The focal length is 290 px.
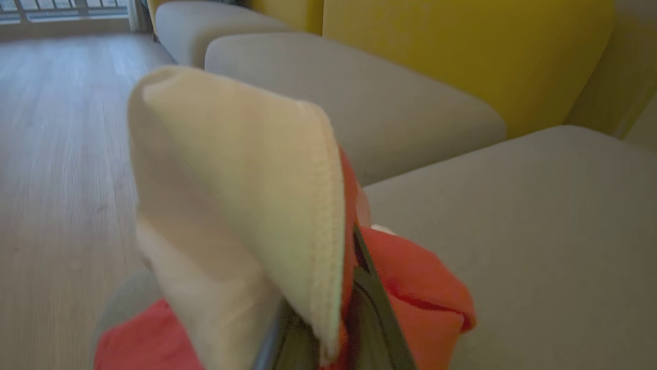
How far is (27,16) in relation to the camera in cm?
244.8

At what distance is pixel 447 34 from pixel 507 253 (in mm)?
932

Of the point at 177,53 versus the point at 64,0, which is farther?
the point at 64,0

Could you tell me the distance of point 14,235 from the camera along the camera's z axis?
0.780m

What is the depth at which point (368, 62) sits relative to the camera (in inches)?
39.18

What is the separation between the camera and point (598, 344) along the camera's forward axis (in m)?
0.237

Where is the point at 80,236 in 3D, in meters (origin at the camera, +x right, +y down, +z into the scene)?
(-0.666, 0.140, 0.792)

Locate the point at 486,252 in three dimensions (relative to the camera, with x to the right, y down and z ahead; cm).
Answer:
(17.1, 7.3, 31.7)

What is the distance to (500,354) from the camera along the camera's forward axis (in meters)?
0.230

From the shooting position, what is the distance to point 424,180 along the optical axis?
44.6cm

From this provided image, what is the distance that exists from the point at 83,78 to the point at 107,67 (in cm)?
25.9

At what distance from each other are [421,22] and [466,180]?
34.37 inches

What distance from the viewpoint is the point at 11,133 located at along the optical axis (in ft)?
3.916

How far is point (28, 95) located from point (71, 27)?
159.1 cm

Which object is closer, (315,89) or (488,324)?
(488,324)

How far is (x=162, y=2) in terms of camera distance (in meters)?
2.178

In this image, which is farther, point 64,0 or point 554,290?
point 64,0

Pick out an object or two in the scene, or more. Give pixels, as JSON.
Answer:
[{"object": "clothing", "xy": [422, 289]}]
